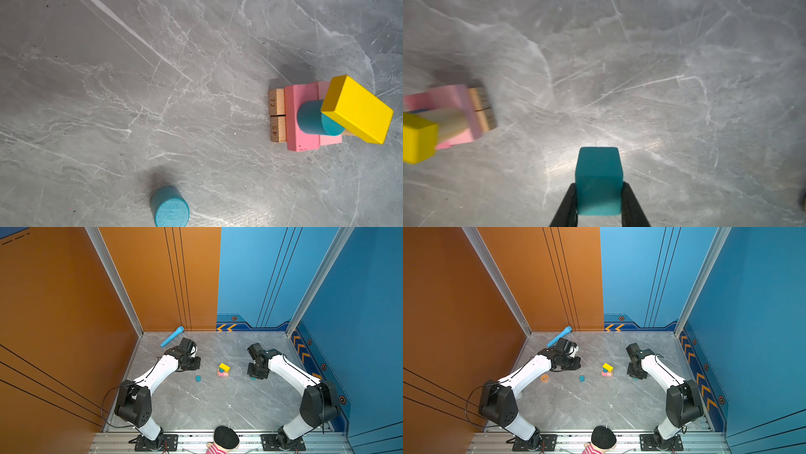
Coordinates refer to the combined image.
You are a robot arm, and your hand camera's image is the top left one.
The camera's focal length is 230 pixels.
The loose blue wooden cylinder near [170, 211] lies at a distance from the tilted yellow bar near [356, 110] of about 166 mm.
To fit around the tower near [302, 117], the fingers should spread 60 mm.
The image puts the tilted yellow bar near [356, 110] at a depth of 186 mm.
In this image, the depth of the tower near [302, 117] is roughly 217 mm.
